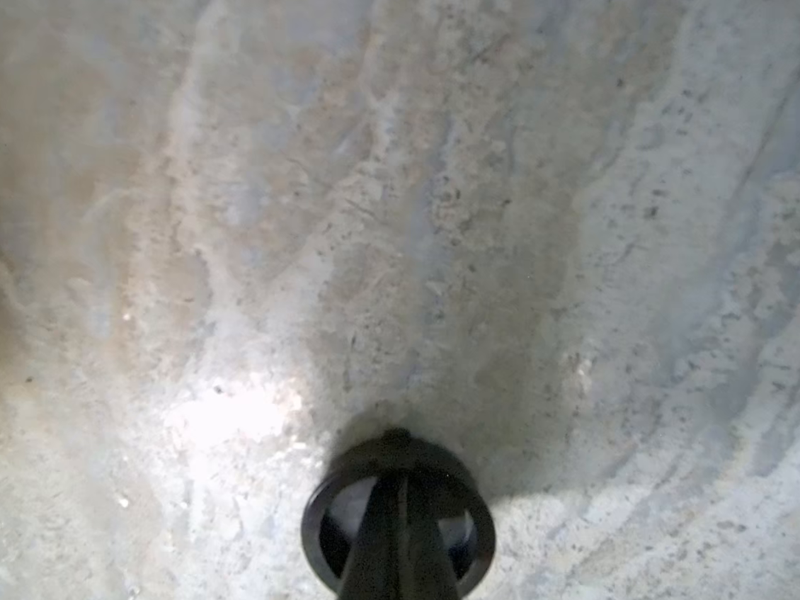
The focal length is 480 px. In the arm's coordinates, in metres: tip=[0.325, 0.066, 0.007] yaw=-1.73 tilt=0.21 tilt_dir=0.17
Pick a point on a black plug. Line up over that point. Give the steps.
Black plug: pixel (328, 525)
Spot straight below the gripper: (393, 485)
Offset right in the image ≈ -0.013 m
Offset up in the image ≈ -0.005 m
Image right, in the arm's axes = (cos(yaw), sin(yaw)) = (cos(-1.73), sin(-1.73)) = (-0.159, -0.987)
Image up, in the arm's axes = (-sin(yaw), cos(yaw)) = (0.987, -0.159)
Move = offset right × image right + offset up × image up = -0.013 × (-0.159, -0.987) + (-0.005) × (0.987, -0.159) = (-0.003, 0.014) m
Goal = tip + move = (0.325, 0.066) + (-0.003, 0.014) = (0.322, 0.080) m
Length of the move = √((-0.003)² + 0.014²) = 0.014 m
Lined up before the move (within 0.02 m)? 0.014 < 0.02, so yes
